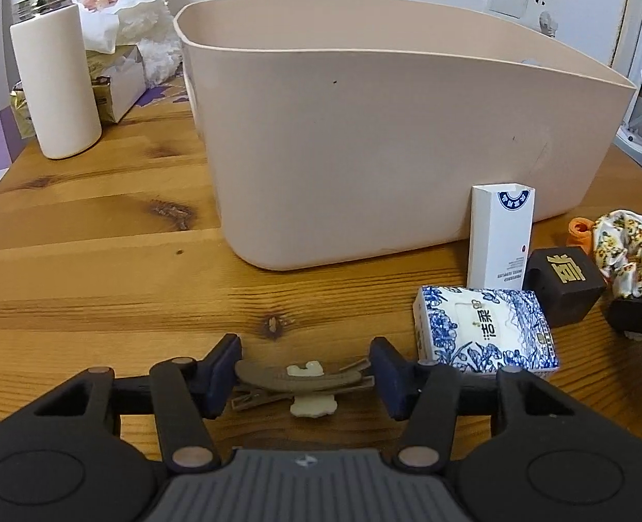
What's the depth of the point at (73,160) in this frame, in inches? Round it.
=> 11 inches
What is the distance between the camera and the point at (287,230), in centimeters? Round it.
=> 17 centimeters
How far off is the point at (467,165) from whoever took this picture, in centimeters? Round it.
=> 17 centimeters
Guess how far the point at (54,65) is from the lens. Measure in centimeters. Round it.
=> 23 centimeters
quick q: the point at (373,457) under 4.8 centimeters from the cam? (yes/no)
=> No
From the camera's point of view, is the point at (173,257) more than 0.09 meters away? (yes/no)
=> Yes
